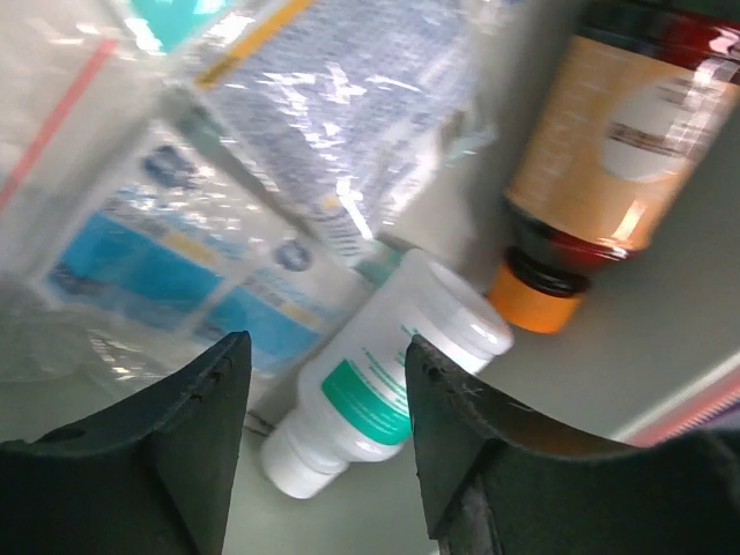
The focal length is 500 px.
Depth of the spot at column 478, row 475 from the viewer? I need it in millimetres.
79 mm.

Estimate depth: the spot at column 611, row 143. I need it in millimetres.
Approximately 138 mm.

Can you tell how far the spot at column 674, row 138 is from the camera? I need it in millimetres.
It's about 133 mm away.

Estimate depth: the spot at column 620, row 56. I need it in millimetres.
Its depth is about 130 mm.

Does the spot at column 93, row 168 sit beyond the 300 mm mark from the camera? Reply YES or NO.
NO

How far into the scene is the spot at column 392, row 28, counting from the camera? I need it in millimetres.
I'd say 117 mm.

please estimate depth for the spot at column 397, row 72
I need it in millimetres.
About 123 mm.

